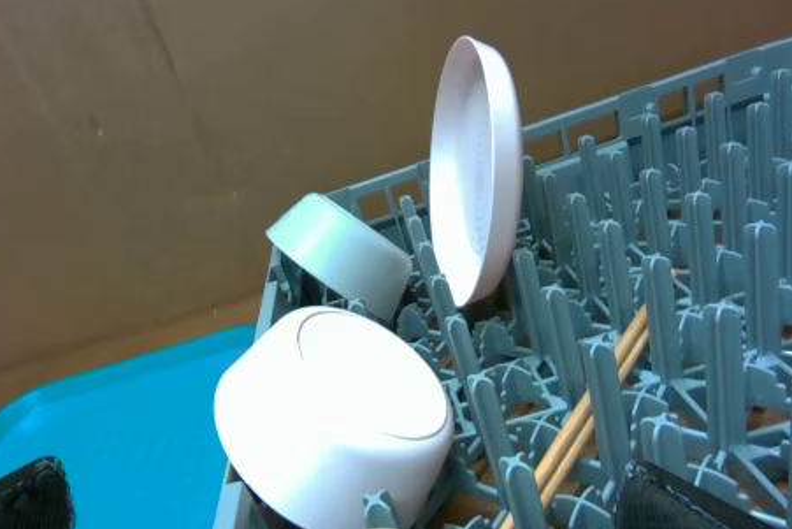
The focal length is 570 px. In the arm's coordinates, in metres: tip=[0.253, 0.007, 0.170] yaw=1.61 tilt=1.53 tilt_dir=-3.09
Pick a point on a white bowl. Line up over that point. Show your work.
White bowl: pixel (332, 426)
Spot straight below the gripper: below the picture
Offset right in the picture ≈ -0.031 m
Offset up in the picture ≈ 0.111 m
Picture right, in the arm's axes = (cos(yaw), sin(yaw)) = (cos(1.61), sin(1.61)) = (-0.039, 0.999)
Picture up, in the arm's axes = (-sin(yaw), cos(yaw)) = (-0.999, -0.039)
Move = offset right × picture right + offset up × picture up = -0.031 × (-0.039, 0.999) + 0.111 × (-0.999, -0.039) = (-0.110, -0.035) m
Goal = tip + move = (0.253, 0.007) + (-0.110, -0.035) = (0.143, -0.028) m
Distance to move = √((-0.110)² + (-0.035)²) = 0.115 m
Lined up before moving (within 0.02 m)? 0.115 ≥ 0.02, so no
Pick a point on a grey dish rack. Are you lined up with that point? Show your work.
Grey dish rack: pixel (768, 246)
Spot straight below the gripper: below the picture
Offset right in the picture ≈ 0.193 m
Offset up in the picture ≈ 0.198 m
Picture right, in the arm's axes = (cos(yaw), sin(yaw)) = (cos(1.61), sin(1.61)) = (-0.039, 0.999)
Picture up, in the arm's axes = (-sin(yaw), cos(yaw)) = (-0.999, -0.039)
Move = offset right × picture right + offset up × picture up = 0.193 × (-0.039, 0.999) + 0.198 × (-0.999, -0.039) = (-0.205, 0.185) m
Goal = tip + move = (0.253, 0.007) + (-0.205, 0.185) = (0.048, 0.192) m
Distance to move = √((-0.205)² + 0.185²) = 0.276 m
Lined up (within 0.02 m)? 0.276 ≥ 0.02, so no
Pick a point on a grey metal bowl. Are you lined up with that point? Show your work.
Grey metal bowl: pixel (338, 253)
Spot straight below the gripper: below the picture
Offset right in the picture ≈ -0.032 m
Offset up in the picture ≈ 0.290 m
Picture right, in the arm's axes = (cos(yaw), sin(yaw)) = (cos(1.61), sin(1.61)) = (-0.039, 0.999)
Picture up, in the arm's axes = (-sin(yaw), cos(yaw)) = (-0.999, -0.039)
Move = offset right × picture right + offset up × picture up = -0.032 × (-0.039, 0.999) + 0.290 × (-0.999, -0.039) = (-0.288, -0.043) m
Goal = tip + move = (0.253, 0.007) + (-0.288, -0.043) = (-0.035, -0.036) m
Distance to move = √((-0.288)² + (-0.043)²) = 0.291 m
Lined up (within 0.02 m)? 0.291 ≥ 0.02, so no
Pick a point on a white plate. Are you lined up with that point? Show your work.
White plate: pixel (475, 167)
Spot straight below the gripper: below the picture
Offset right in the picture ≈ 0.081 m
Offset up in the picture ≈ 0.362 m
Picture right, in the arm's axes = (cos(yaw), sin(yaw)) = (cos(1.61), sin(1.61)) = (-0.039, 0.999)
Picture up, in the arm's axes = (-sin(yaw), cos(yaw)) = (-0.999, -0.039)
Move = offset right × picture right + offset up × picture up = 0.081 × (-0.039, 0.999) + 0.362 × (-0.999, -0.039) = (-0.365, 0.067) m
Goal = tip + move = (0.253, 0.007) + (-0.365, 0.067) = (-0.112, 0.074) m
Distance to move = √((-0.365)² + 0.067²) = 0.371 m
Lined up (within 0.02 m)? 0.371 ≥ 0.02, so no
